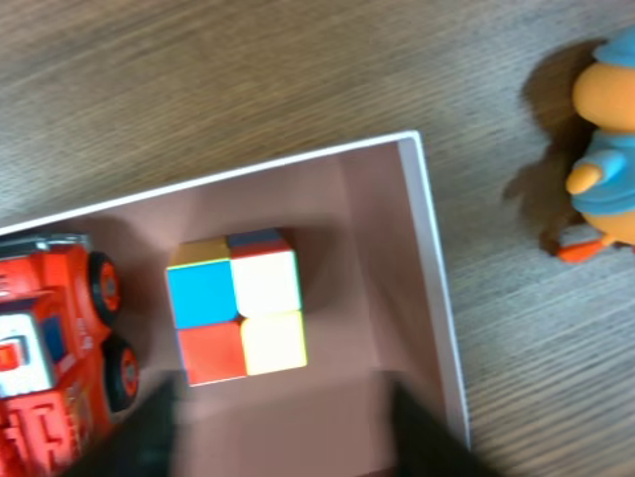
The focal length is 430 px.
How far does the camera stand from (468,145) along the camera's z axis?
0.23 m

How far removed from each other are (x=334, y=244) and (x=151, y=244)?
3.57 inches

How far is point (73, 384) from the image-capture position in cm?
15.4

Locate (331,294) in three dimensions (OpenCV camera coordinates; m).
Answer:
(0.007, 0.029, 0.226)

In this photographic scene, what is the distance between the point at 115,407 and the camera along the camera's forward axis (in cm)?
18.3

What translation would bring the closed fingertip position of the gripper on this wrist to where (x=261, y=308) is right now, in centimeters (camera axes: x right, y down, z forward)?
(-1.4, -0.7, 7.3)

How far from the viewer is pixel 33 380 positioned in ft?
0.46

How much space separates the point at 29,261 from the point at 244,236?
8.9 centimetres

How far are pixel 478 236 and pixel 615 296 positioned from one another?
0.10 meters

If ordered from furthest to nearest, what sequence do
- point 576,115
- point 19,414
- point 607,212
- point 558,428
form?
point 558,428, point 576,115, point 607,212, point 19,414

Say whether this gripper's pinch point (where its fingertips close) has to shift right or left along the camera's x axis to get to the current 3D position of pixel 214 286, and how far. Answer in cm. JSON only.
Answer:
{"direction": "left", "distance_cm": 3.1}

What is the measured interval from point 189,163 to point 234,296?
0.243ft

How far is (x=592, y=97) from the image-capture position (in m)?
0.21

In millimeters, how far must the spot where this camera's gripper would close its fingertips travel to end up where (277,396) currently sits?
146

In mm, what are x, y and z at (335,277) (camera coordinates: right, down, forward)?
(9, 20, 225)

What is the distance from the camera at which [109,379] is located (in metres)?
0.18

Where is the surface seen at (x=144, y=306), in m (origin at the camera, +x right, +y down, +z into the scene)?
(-0.086, 0.034, 0.208)

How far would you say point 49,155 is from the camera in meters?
0.19

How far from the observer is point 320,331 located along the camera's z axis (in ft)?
0.75

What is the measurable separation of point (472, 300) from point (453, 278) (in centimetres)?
1.8

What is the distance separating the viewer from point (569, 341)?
0.855 ft

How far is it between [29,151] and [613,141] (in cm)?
27.3

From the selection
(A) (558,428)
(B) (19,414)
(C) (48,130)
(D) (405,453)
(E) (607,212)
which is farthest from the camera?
(A) (558,428)

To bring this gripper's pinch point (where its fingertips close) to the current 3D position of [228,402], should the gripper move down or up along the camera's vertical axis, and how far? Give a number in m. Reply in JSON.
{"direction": "down", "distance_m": 0.053}

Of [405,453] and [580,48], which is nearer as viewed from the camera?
[405,453]

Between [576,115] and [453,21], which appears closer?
[453,21]

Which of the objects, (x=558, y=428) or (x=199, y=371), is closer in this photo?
(x=199, y=371)
